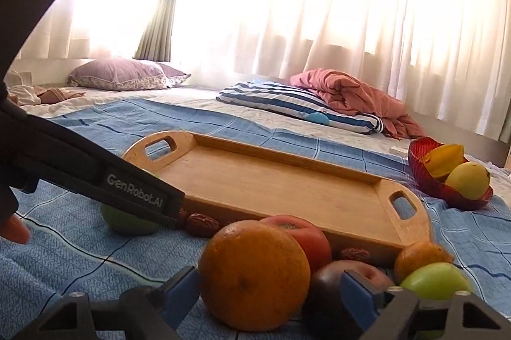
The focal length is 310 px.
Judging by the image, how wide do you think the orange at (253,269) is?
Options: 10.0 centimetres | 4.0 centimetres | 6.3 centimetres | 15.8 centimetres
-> 6.3 centimetres
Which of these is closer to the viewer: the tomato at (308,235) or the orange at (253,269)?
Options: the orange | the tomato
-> the orange
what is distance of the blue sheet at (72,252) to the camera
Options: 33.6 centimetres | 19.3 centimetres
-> 19.3 centimetres
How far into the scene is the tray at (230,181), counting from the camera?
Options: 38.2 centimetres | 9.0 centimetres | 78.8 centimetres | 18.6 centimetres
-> 38.2 centimetres
